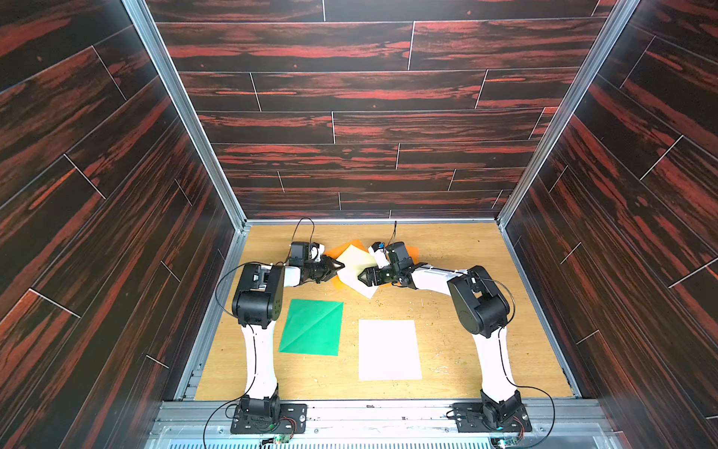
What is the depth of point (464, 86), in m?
0.813
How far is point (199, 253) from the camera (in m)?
0.958
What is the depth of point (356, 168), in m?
1.035
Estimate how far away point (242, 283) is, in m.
0.615
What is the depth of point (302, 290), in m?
1.019
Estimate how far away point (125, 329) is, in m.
0.655
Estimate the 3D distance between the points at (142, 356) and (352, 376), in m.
0.564
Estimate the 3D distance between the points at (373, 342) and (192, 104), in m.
0.951
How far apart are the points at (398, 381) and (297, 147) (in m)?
0.838
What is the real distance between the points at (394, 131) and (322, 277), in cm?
55.8
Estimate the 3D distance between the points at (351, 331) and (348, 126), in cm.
67.7
